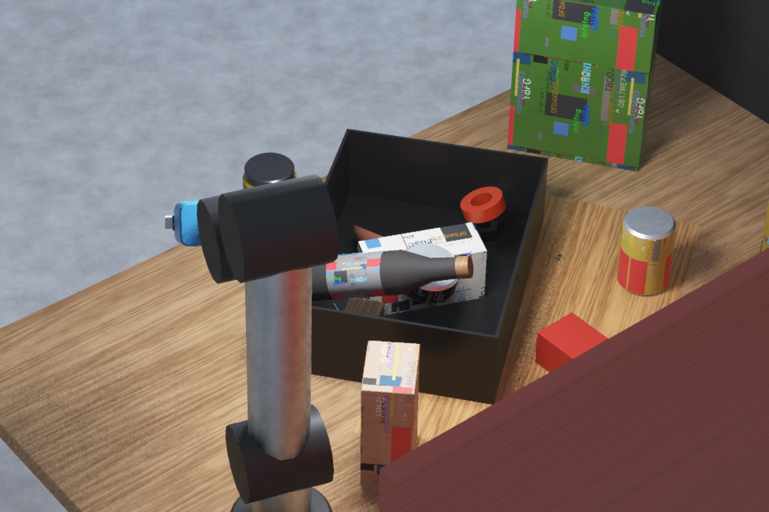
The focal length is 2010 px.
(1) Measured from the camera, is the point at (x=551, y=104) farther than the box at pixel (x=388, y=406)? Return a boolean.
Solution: true
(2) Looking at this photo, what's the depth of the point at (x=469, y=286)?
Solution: 2.83m
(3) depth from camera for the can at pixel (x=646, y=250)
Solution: 2.81m
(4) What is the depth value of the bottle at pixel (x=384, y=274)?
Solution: 2.66m
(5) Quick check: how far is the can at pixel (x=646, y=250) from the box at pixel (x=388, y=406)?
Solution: 0.52m
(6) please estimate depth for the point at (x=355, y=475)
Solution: 2.59m
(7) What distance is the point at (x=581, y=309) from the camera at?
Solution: 2.84m
